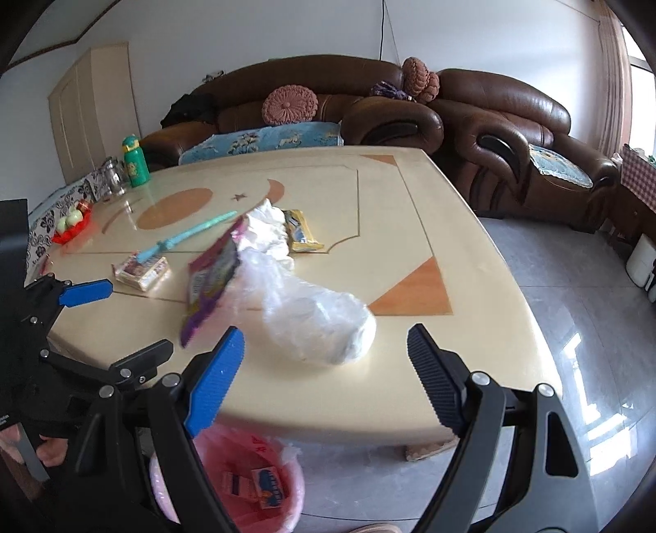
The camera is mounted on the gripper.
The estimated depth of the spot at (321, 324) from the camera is 0.19 m.
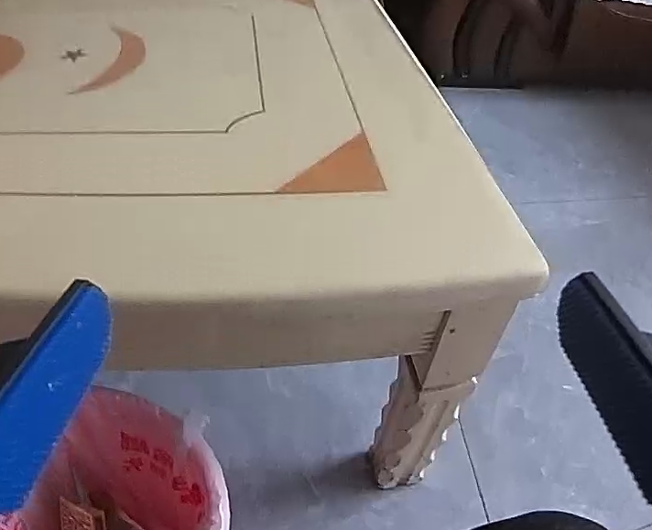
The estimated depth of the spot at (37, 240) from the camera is 0.42 m.
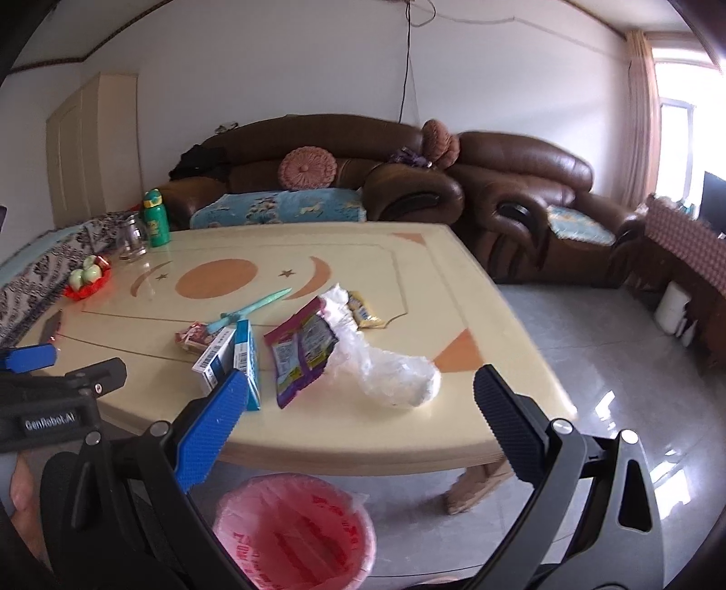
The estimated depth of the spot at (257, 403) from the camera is 0.30 m.
